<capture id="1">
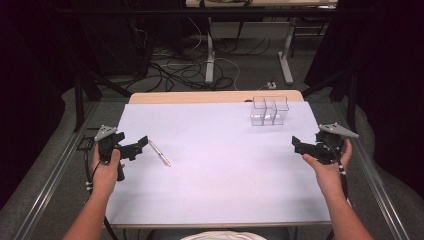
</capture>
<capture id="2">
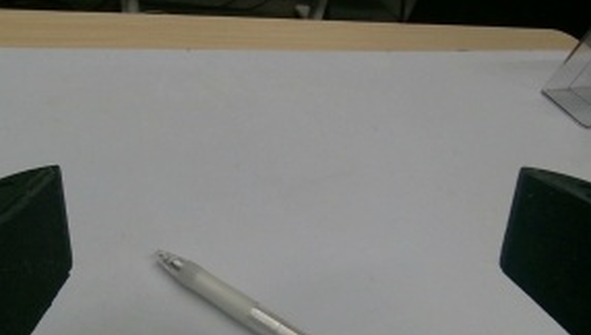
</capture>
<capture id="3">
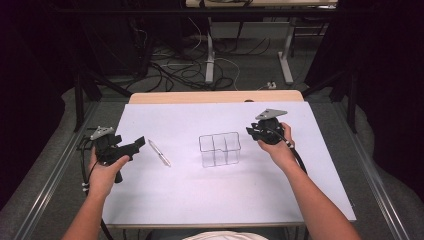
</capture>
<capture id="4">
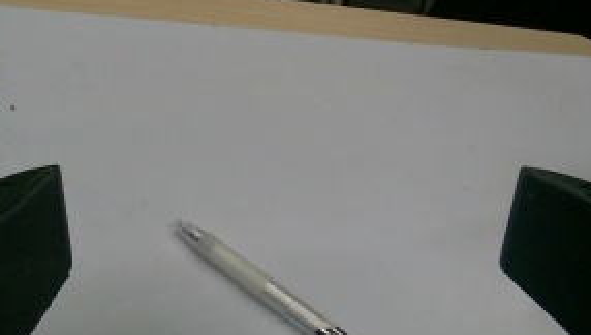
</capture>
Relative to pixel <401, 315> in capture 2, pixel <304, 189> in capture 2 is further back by 4.9 cm.
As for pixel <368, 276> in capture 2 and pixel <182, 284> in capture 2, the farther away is pixel <368, 276> in capture 2.
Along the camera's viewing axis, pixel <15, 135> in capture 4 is 23.1 cm out.
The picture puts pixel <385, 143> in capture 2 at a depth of 34.0 cm.
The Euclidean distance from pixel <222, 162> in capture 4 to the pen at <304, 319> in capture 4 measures 10.7 cm.
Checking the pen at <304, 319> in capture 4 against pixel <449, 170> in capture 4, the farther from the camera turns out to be pixel <449, 170> in capture 4.
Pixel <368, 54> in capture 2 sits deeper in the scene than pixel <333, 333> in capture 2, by 22.3 cm.
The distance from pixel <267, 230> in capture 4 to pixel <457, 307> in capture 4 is 11.2 cm.
